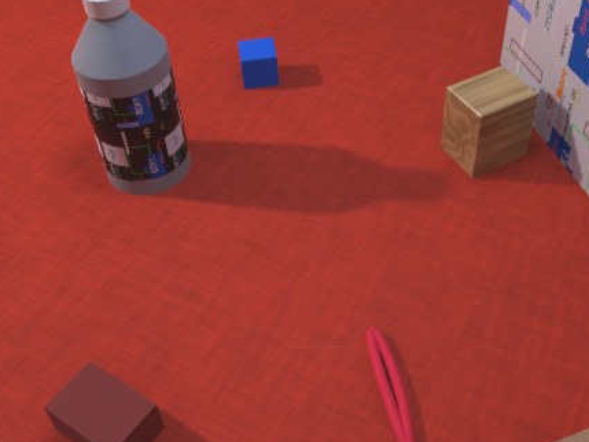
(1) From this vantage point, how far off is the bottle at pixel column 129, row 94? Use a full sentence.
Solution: Seen from the camera, the bottle at pixel column 129, row 94 lies at a depth of 52.9 cm.
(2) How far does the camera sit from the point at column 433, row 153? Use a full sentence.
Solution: The distance from the camera to the point at column 433, row 153 is 61.3 cm.
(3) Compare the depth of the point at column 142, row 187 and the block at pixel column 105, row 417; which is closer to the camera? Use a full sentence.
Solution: When the point at column 142, row 187 and the block at pixel column 105, row 417 are compared by distance to the camera, the closer is the block at pixel column 105, row 417.
